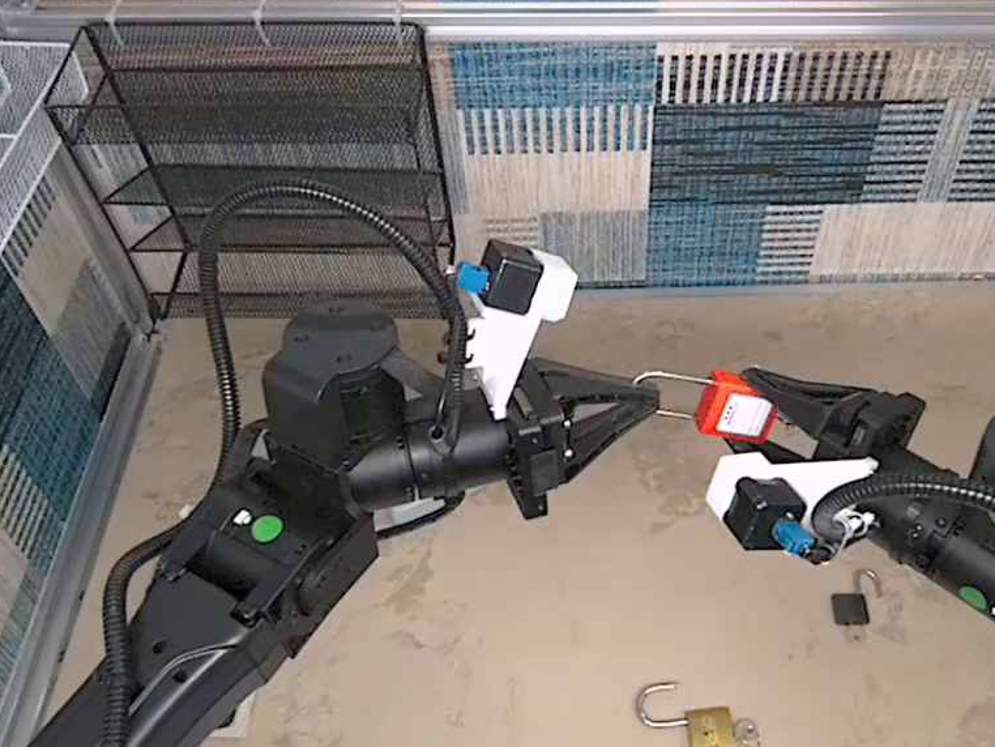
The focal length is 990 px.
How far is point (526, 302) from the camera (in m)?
0.541
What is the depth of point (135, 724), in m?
0.438
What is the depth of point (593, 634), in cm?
94.4
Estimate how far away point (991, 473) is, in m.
0.471
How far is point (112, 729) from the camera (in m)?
0.433
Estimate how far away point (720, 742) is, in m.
0.863
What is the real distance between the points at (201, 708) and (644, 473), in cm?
65.5
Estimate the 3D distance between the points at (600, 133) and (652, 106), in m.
0.066
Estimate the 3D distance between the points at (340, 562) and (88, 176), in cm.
82.0
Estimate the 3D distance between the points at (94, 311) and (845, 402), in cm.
94.7
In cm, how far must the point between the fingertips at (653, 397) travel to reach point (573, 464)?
6.7
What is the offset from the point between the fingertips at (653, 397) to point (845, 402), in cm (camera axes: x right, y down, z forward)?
10.7, 0.3, -4.4
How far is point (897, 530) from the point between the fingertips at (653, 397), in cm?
16.4
